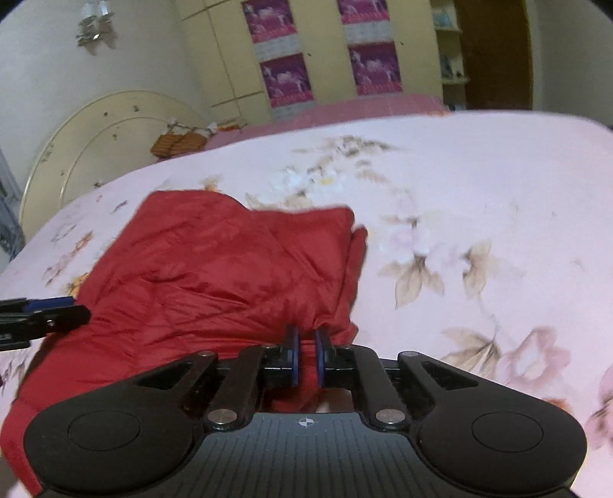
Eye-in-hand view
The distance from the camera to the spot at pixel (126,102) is 129.6cm.
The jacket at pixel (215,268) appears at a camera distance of 14.9cm.
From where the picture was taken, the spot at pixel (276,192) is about 35.1cm away.
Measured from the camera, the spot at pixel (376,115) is 134.1cm away.
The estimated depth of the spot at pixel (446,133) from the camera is 38.2cm.
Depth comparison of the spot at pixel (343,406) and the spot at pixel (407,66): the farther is the spot at pixel (407,66).
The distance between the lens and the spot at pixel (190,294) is 14.4cm.
